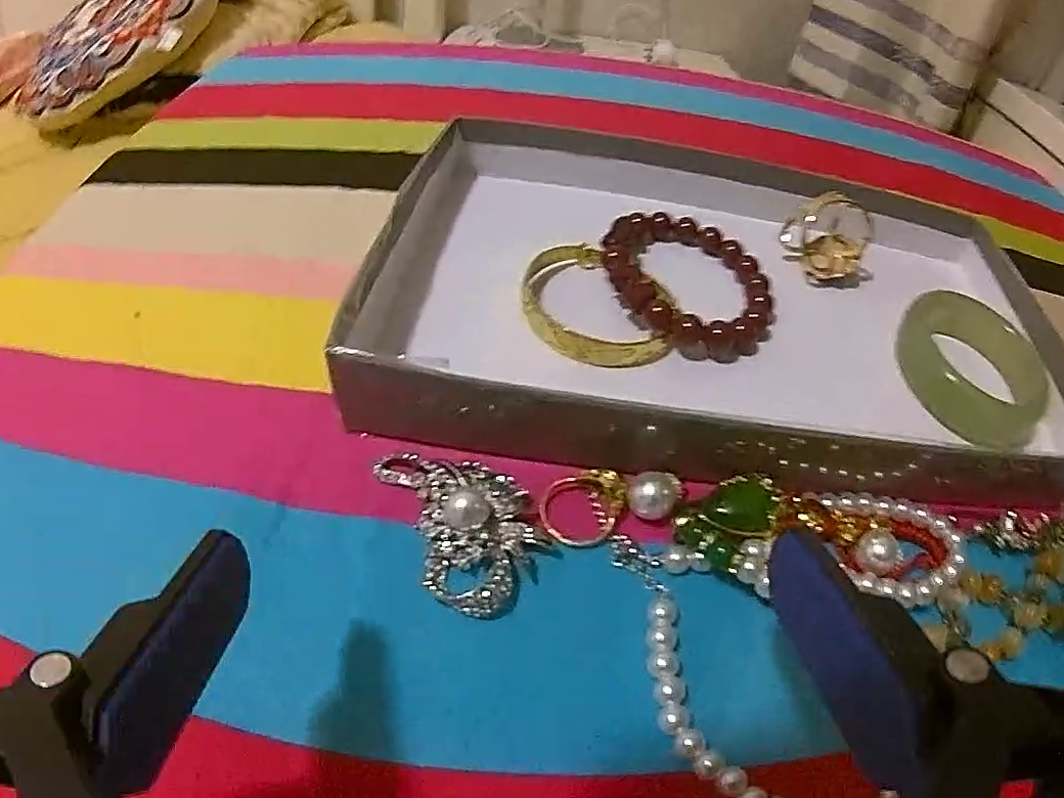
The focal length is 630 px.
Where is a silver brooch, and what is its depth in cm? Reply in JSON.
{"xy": [474, 524], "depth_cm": 15.9}
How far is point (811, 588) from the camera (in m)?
0.093
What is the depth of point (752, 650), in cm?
14.5
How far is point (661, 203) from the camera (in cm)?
29.7
